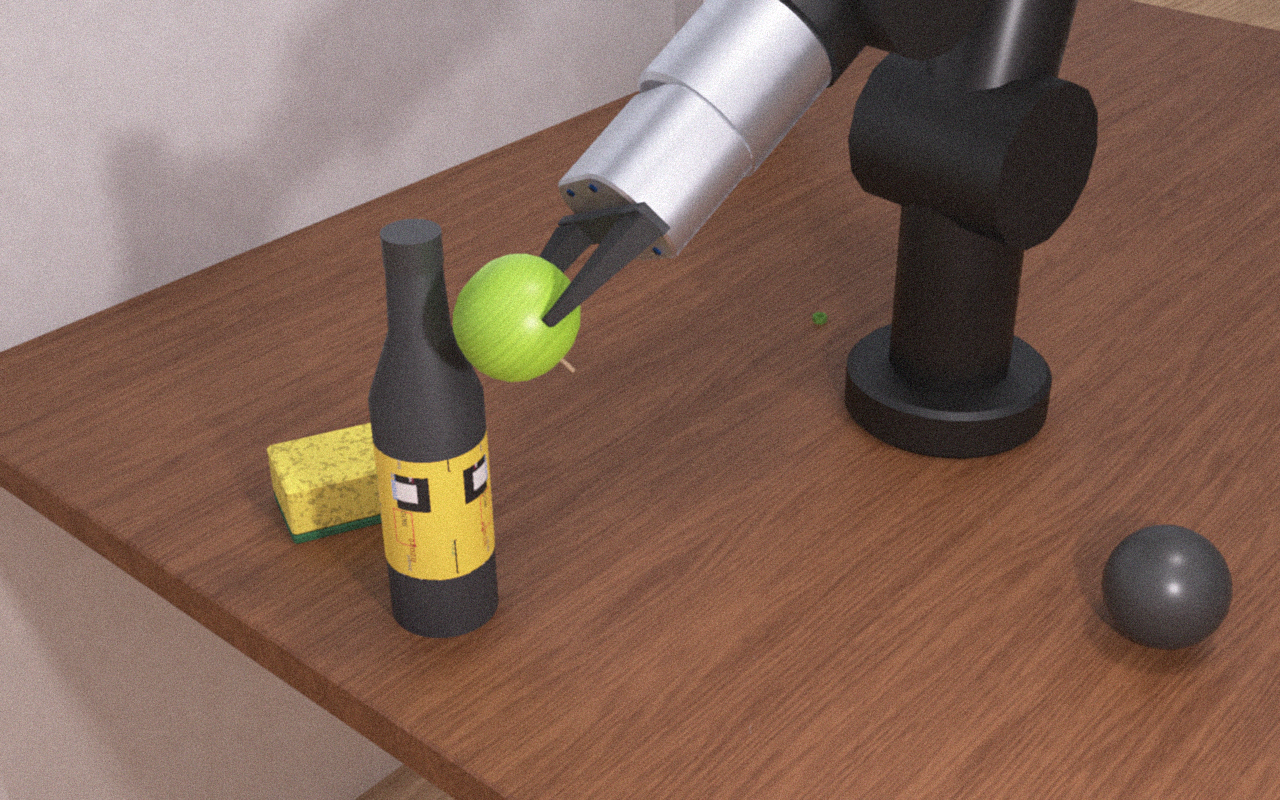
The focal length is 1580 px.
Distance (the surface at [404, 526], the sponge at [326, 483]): 11.8 cm
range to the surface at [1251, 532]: 94.2 cm
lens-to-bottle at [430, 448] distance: 80.2 cm
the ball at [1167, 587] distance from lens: 81.2 cm
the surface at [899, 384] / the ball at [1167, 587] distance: 26.0 cm
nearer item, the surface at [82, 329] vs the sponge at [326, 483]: the sponge at [326, 483]
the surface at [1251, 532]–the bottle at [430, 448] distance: 49.5 cm
